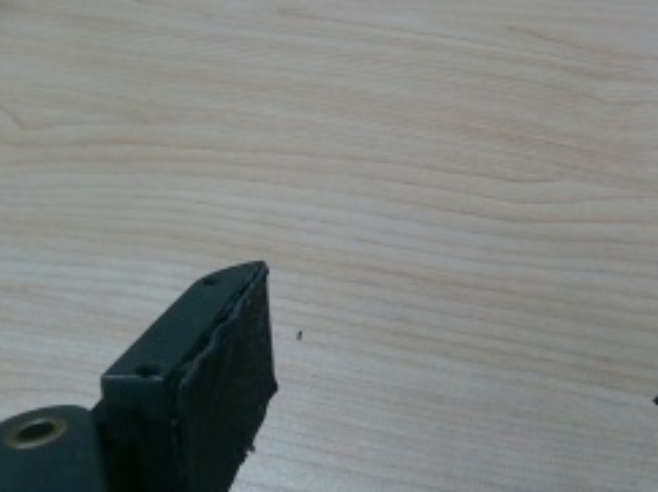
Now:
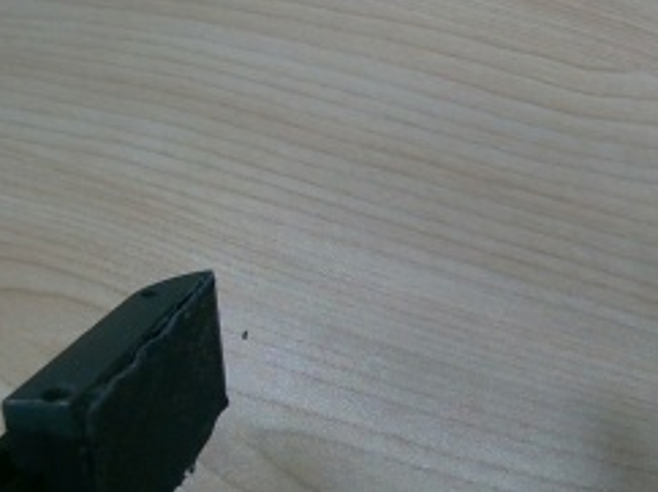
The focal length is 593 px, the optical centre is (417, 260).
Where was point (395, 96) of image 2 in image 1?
[363, 221]
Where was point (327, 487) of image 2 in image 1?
out of view
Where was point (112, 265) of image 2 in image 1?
hidden
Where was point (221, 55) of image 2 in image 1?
[218, 202]
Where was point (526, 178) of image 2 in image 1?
[476, 277]
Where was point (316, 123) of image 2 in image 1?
[300, 250]
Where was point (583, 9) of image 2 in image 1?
[512, 134]
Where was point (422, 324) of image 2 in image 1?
[399, 409]
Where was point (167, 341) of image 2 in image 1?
on the gripper
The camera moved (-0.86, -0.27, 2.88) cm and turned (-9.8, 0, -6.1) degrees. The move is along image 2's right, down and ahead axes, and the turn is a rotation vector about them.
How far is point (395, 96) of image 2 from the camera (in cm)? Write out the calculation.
Match in image 1: (363, 221)
Lens distortion: small
Without the rotation = (363, 221) rotated by (9.8, 0, 6.1) degrees = (372, 111)
Shift in x = 372 - 395 = -23 px
Pixels from centre = 372 - 417 = -45 px
Depth = (focal length * move right - pixels from centre * move ahead) / shift = (593 * (-0.86) - (-45) * 2.88) / (-23) = (-509.98 - (-129.6)) / (-23) = -380.38 / (-23) = 16.5 cm
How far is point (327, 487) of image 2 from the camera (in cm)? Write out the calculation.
Match in image 1: out of view, so can't triangulate
Estimated depth ≈ 11.4 cm
